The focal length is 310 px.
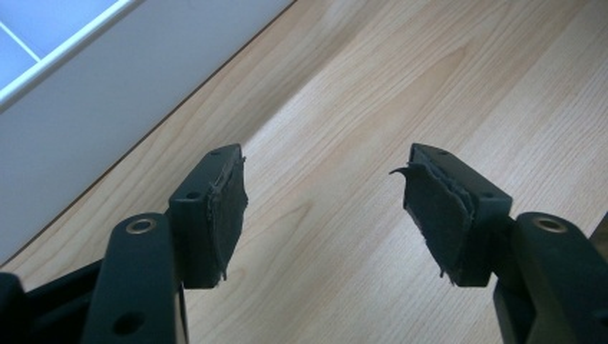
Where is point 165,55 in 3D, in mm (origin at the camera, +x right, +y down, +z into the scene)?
(-63, -53, 141)

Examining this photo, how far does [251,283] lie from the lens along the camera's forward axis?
0.160 metres

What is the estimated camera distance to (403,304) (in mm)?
159

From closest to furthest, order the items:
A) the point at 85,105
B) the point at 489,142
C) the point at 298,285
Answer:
1. the point at 85,105
2. the point at 298,285
3. the point at 489,142

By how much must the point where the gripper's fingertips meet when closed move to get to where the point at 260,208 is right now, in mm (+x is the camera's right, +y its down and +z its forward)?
(-33, 12, 56)

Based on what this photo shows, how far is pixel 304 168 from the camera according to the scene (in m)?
0.176

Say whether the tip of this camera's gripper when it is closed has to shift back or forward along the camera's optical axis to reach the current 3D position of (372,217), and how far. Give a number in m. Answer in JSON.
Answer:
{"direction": "forward", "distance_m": 0.056}

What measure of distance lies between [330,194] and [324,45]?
0.315ft

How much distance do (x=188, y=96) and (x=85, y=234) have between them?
94mm

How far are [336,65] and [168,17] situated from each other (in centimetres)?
10.1

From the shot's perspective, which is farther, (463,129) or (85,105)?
(463,129)

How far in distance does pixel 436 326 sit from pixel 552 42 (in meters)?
0.194

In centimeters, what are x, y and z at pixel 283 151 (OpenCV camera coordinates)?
(-1.2, -1.2, 17.8)

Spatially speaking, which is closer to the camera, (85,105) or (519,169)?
(85,105)

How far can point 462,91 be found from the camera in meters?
0.191

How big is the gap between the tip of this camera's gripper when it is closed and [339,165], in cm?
6.5

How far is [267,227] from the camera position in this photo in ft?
0.549

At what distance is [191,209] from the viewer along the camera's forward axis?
0.235ft

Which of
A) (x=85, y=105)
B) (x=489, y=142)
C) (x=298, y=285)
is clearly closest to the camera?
(x=85, y=105)

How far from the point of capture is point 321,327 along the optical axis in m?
0.155

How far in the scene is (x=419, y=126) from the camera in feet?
0.604

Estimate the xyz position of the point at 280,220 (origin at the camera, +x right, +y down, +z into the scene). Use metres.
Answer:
(-0.013, 0.026, 0.168)

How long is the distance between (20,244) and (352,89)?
194mm

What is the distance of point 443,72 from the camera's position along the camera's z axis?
194 mm

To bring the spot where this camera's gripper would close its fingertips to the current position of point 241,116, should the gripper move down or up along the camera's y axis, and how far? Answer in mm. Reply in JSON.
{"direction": "up", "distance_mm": 40}

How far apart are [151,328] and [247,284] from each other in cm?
11.7
